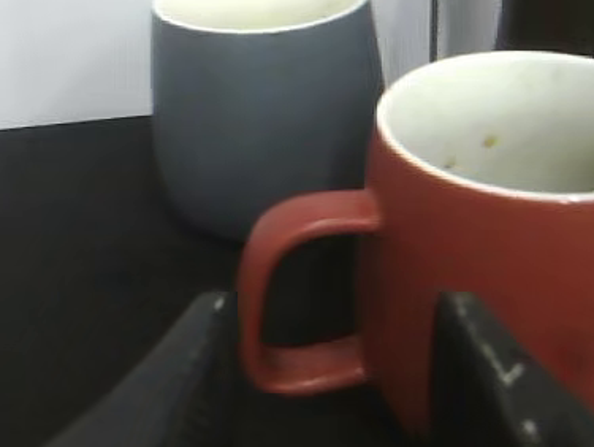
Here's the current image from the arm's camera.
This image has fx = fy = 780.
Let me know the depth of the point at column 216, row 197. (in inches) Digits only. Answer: 10.8
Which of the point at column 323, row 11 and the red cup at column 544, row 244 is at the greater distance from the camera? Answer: point at column 323, row 11
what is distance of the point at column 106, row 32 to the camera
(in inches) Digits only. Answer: 14.8
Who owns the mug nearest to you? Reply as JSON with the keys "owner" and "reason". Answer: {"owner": null, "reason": "I can't tell who owns the mug from the photo."}
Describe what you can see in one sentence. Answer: A red mug with a handle stands on a dark surface between my gripper's fingers, with a grey-blue cup behind it.
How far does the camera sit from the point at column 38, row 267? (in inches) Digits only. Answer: 11.1
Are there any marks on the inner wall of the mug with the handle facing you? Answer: Yes, there are a couple of small brownish-yellow spots on its pale inside wall.
